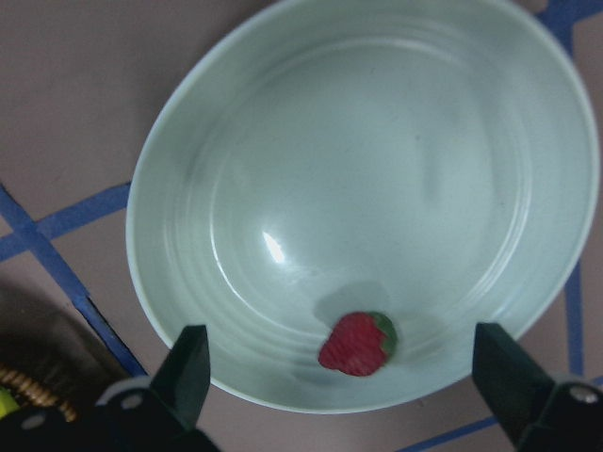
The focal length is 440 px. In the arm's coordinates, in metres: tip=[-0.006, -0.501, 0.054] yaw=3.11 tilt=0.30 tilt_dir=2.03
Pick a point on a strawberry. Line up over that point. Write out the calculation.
Strawberry: pixel (361, 343)
Where the gripper would land: (320, 259)
Error right in the picture ≈ 0.018 m
Error up in the picture ≈ -0.043 m
Picture right, in the arm's axes = (cos(yaw), sin(yaw)) = (cos(3.11), sin(3.11)) = (-1.000, 0.032)
Picture up, in the arm's axes = (-sin(yaw), cos(yaw)) = (-0.032, -1.000)
Move = error right · picture right + error up · picture up = 0.018 · (-1.000, 0.032) + (-0.043) · (-0.032, -1.000) = (-0.017, 0.044) m
New position = tip + move = (-0.006, -0.501) + (-0.017, 0.044) = (-0.023, -0.457) m
Distance to move = √((-0.017)² + 0.044²) = 0.047 m
Lined up before moving (within 0.02 m)? 0.047 ≥ 0.02, so no
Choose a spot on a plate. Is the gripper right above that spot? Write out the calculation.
Plate: pixel (388, 155)
Where the gripper would land: (320, 259)
Error right in the picture ≈ 0.029 m
Error up in the picture ≈ 0.048 m
Picture right, in the arm's axes = (cos(yaw), sin(yaw)) = (cos(3.11), sin(3.11)) = (-1.000, 0.032)
Picture up, in the arm's axes = (-sin(yaw), cos(yaw)) = (-0.032, -1.000)
Move = error right · picture right + error up · picture up = 0.029 · (-1.000, 0.032) + 0.048 · (-0.032, -1.000) = (-0.031, -0.047) m
New position = tip + move = (-0.006, -0.501) + (-0.031, -0.047) = (-0.037, -0.548) m
Distance to move = √((-0.031)² + (-0.047)²) = 0.056 m
Lined up (within 0.02 m)? 0.056 ≥ 0.02, so no
